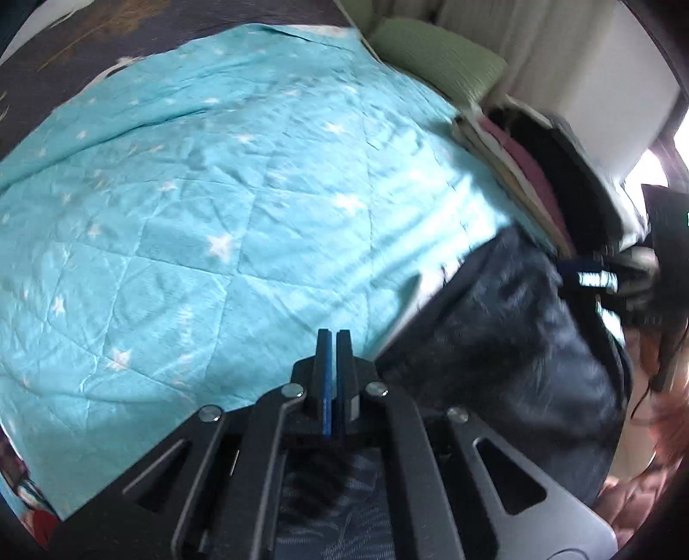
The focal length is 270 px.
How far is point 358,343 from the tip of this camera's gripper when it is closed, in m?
0.050

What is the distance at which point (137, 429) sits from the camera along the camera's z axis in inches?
4.94

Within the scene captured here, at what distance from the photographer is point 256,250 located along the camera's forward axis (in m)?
0.207

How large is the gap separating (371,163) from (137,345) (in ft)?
0.944

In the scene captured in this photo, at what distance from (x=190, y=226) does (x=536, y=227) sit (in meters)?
0.436

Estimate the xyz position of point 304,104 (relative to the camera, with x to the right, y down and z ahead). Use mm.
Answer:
(-44, -254, 334)

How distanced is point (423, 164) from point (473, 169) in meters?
0.104

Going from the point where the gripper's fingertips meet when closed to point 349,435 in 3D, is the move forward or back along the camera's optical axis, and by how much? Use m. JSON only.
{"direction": "back", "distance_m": 0.065}

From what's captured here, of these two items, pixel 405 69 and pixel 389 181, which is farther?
pixel 405 69

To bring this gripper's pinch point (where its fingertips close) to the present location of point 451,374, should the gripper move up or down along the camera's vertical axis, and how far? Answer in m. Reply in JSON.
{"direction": "down", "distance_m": 0.033}

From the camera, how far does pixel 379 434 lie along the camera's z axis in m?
0.067

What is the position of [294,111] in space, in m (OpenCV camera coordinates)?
(-0.055, -0.229, 0.319)

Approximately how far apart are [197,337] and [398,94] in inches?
22.72

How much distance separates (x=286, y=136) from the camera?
0.931ft

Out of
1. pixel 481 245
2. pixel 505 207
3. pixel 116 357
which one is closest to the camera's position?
pixel 116 357

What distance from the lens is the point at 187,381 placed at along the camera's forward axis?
0.493 feet

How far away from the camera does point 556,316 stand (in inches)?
7.45

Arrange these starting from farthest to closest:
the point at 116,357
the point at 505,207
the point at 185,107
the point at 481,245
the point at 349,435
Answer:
the point at 185,107
the point at 505,207
the point at 481,245
the point at 116,357
the point at 349,435

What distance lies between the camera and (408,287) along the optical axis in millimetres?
200

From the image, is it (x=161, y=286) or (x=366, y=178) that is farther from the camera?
(x=366, y=178)

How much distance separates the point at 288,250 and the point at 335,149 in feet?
0.488

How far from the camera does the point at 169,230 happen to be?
0.205 meters

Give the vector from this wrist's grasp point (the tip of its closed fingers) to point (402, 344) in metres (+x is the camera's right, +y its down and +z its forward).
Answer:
(0.046, 0.012, 0.040)

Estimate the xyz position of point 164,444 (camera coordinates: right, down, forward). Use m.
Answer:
(-0.047, 0.047, 0.052)

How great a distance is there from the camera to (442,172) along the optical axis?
0.966 feet

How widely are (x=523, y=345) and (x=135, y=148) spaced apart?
59.3 cm

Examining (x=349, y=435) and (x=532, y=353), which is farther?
(x=532, y=353)
